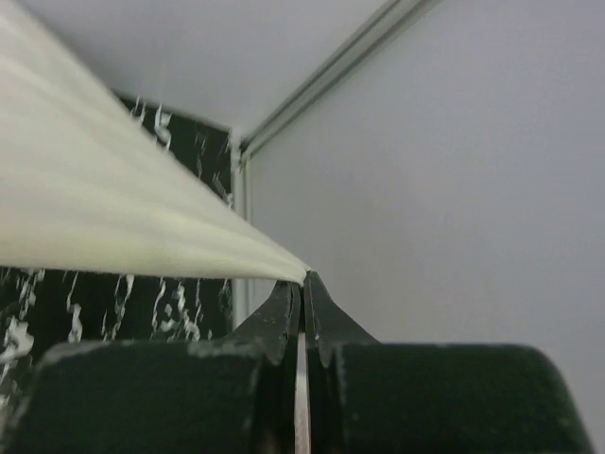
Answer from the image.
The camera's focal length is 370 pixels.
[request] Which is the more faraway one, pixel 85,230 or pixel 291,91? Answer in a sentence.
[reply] Pixel 291,91 sits farther back.
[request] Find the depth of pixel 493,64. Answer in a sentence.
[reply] I'd estimate 35cm.
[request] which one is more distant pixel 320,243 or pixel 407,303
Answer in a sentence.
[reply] My answer is pixel 320,243.
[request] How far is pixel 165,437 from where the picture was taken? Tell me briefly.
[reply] About 3cm from the camera.
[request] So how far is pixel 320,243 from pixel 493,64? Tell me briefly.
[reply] Looks like 29cm.
